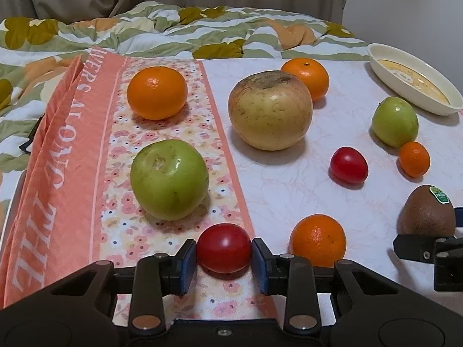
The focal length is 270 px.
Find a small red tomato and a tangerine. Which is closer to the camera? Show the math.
Small red tomato: pixel (223, 246), depth ≈ 14.8 cm
Tangerine: pixel (156, 94), depth ≈ 22.7 cm
Comparison: 14.8 < 22.7
Closer: small red tomato
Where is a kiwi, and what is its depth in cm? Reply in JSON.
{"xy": [427, 213], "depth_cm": 15.5}
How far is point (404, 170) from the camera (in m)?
0.222
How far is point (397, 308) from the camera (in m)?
0.059
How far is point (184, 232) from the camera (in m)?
0.181
